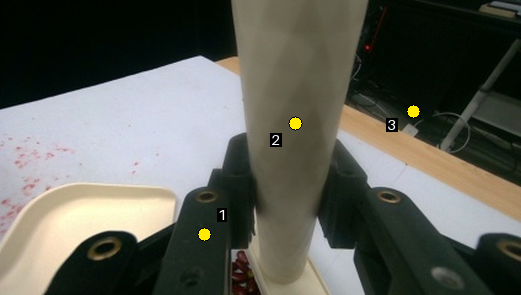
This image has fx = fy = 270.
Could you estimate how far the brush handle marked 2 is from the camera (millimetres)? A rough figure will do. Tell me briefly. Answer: The camera is separated from the brush handle marked 2 by 62 mm.
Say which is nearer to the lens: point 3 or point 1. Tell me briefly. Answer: Of point 3 and point 1, nearest the camera position is point 1.
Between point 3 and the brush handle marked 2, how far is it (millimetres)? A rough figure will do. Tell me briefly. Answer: The actual distance between the brush handle marked 2 and point 3 is close to 1795 mm.
